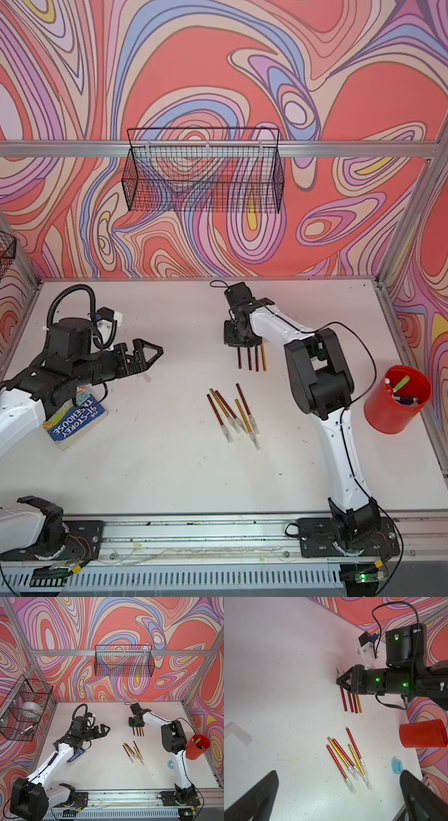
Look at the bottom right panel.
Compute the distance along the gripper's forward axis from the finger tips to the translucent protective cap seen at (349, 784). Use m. 0.142 m
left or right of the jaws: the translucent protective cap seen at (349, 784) right
